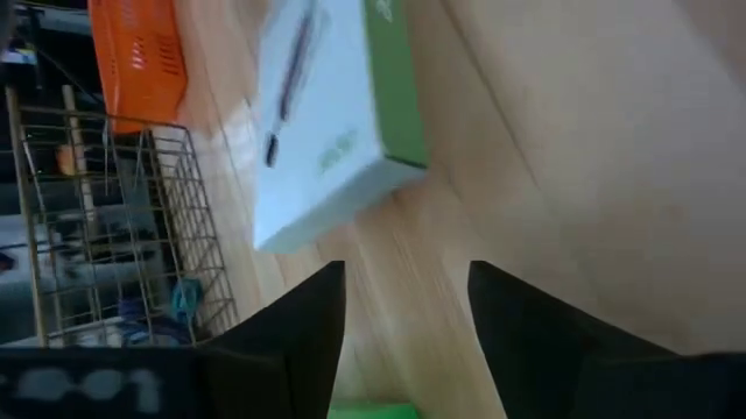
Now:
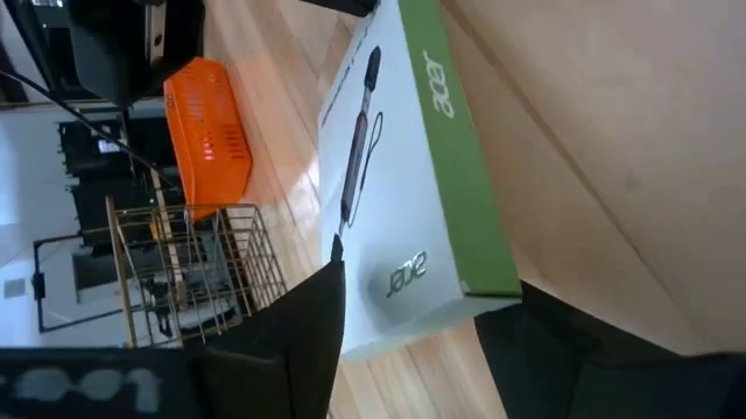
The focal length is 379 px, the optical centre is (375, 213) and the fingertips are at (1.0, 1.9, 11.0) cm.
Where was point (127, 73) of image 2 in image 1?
out of view
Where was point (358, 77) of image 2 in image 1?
out of view
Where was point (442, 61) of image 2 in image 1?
out of view
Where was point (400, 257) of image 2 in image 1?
[333, 137]
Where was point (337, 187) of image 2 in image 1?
[277, 90]
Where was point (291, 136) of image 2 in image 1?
[235, 63]
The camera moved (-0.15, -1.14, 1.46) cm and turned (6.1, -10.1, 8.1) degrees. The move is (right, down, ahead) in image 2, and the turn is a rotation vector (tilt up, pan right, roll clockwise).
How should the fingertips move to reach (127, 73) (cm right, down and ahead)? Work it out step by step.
In image 1: out of view, so can't triangulate
Depth ≈ 16.3 cm
Right of the camera ≈ -10.8 cm
Down from the camera ≈ -6.1 cm
Offset = (right, down, depth) − fingertips = (-10.8, -6.1, 16.3) − (1.0, 1.9, 11.0) = (-11.8, -8.0, 5.3) cm
Would closing now pinch that exact spot? no
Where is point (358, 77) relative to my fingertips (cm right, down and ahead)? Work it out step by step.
In image 1: out of view, so can't triangulate
Depth ≈ 14.2 cm
Right of the camera = (x − centre x) × depth ÷ focal length = (358 − 375) × 14.2 ÷ 379 = -0.6 cm
Down from the camera = (y − centre y) × depth ÷ focal length = (77 − 213) × 14.2 ÷ 379 = -5.1 cm
Offset = (right, down, depth) − fingertips = (-0.6, -5.1, 14.2) − (1.0, 1.9, 11.0) = (-1.6, -7.0, 3.2) cm
Would closing now pinch that exact spot? no
